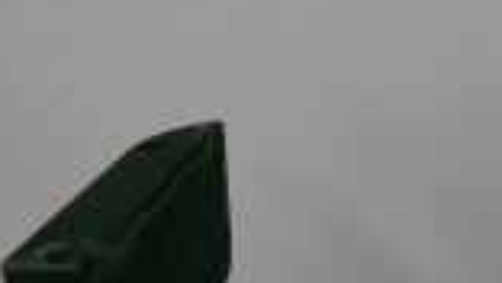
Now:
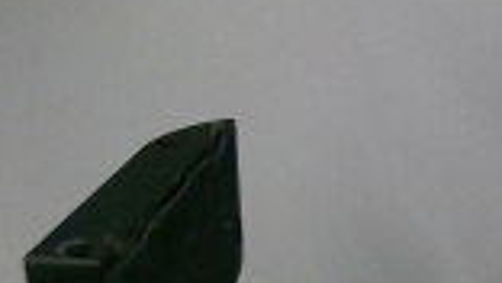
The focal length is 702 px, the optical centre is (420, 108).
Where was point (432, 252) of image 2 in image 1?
[243, 242]
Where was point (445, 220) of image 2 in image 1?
[255, 214]
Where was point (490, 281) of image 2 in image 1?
[293, 261]
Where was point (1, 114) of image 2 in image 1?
out of view
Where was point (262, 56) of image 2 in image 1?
[90, 90]
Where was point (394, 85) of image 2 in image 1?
[212, 105]
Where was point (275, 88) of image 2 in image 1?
[101, 117]
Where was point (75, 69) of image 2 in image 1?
out of view
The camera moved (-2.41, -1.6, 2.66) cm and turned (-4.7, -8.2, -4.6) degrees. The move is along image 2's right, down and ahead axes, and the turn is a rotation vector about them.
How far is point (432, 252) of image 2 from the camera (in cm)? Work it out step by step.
Match in image 1: (243, 242)
Lens distortion: small
Without the rotation = (243, 242) rotated by (4.7, 8.2, 4.6) degrees = (341, 170)
Parallax in x = 341 − 432 = -91 px
Pixels from centre = 341 − 420 = -79 px
Depth = (focal length × move right − pixels from centre × move ahead) / parallax = (702 × (-2.41) − (-79) × 2.66) / (-91) = (-1691.82 − (-210.14)) / (-91) = -1481.68 / (-91) = 16.3 cm
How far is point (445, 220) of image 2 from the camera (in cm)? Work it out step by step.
Match in image 1: (255, 214)
Lens distortion: small
Without the rotation = (255, 214) rotated by (4.7, 8.2, 4.6) degrees = (354, 145)
Parallax in x = 354 − 445 = -91 px
Pixels from centre = 354 − 420 = -66 px
Depth = (focal length × move right − pixels from centre × move ahead) / parallax = (702 × (-2.41) − (-66) × 2.66) / (-91) = (-1691.82 − (-175.56)) / (-91) = -1516.26 / (-91) = 16.7 cm
